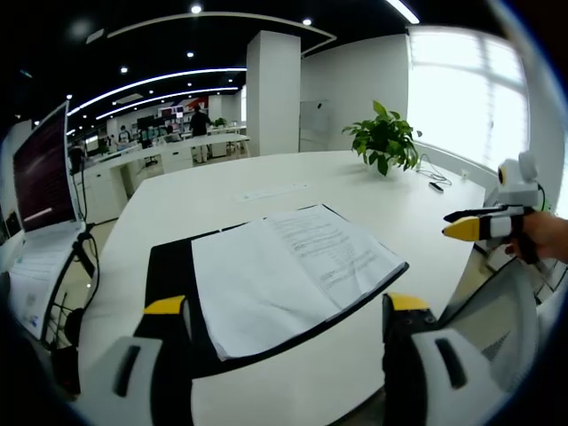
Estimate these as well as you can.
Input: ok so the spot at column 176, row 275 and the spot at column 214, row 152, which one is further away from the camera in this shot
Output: the spot at column 214, row 152
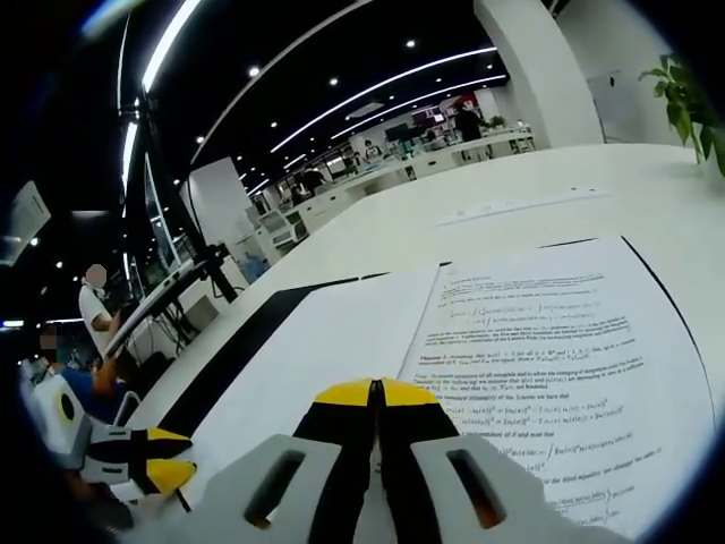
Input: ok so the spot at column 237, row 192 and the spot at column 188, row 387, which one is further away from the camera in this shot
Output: the spot at column 237, row 192
